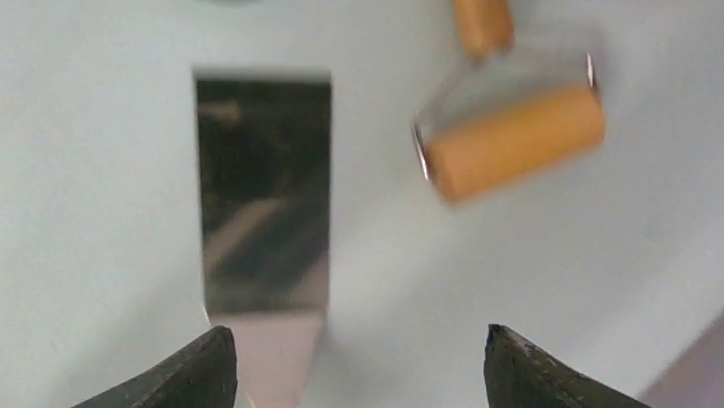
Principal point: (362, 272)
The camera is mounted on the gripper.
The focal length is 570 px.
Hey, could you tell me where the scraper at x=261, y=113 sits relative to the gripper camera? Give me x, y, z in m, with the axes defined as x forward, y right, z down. (0.298, -0.053, -0.083)
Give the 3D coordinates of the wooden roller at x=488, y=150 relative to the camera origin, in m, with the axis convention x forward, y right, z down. (0.297, 0.066, -0.063)
